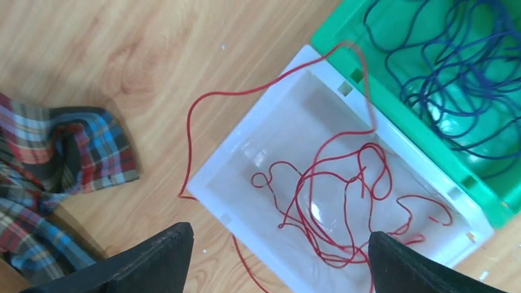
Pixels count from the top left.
If this photo were cut into a left photo and a right photo, which one, right or left, would the plaid cloth at [30, 154] mostly be missing from? Right
To reach the plaid cloth at [30, 154] from the image centre, should the gripper move away from or towards the image's left edge? Towards
